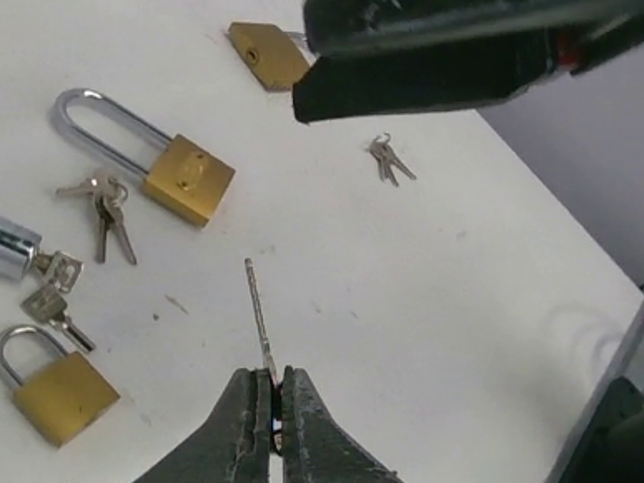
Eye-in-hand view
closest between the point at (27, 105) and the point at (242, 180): The point at (27, 105).
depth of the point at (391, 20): 15.1 cm.
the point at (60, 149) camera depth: 38.1 cm.
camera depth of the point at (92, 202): 36.9 cm.
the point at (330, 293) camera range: 43.3 cm.
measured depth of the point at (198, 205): 39.5 cm.
